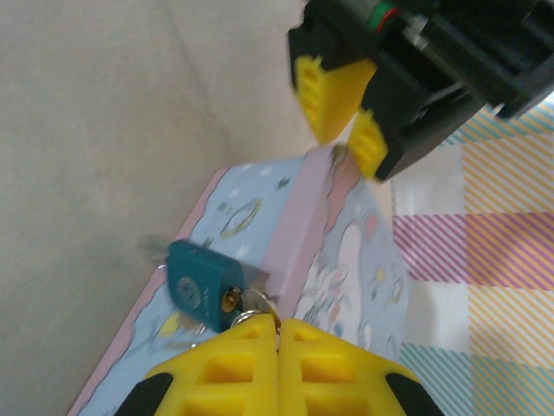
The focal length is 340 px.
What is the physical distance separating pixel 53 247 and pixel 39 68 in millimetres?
64

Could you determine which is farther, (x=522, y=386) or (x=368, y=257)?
(x=522, y=386)

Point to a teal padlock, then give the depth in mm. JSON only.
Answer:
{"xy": [197, 287], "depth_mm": 109}

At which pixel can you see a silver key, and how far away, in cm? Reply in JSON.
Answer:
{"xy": [258, 303], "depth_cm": 10.1}

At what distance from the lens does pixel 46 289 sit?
12.0 cm

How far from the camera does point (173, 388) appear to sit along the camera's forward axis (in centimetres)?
6.0

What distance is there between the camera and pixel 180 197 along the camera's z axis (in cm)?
16.9

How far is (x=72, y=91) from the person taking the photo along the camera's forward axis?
12.9 cm

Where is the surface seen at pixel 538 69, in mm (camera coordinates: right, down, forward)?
(67, -35, 85)

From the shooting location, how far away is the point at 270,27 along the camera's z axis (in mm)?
235

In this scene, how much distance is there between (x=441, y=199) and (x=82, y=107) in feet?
1.374

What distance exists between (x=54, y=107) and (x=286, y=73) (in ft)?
0.541

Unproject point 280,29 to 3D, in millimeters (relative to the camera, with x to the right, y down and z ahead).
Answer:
(5, -130, 243)

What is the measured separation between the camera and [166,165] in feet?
0.534

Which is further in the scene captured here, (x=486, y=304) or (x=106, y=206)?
(x=486, y=304)

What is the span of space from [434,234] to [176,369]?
437mm

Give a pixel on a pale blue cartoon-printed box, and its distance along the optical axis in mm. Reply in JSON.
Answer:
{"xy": [346, 261], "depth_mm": 146}

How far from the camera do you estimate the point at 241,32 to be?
0.210 m

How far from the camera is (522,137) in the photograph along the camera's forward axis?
383 millimetres

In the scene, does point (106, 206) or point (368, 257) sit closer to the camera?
point (106, 206)
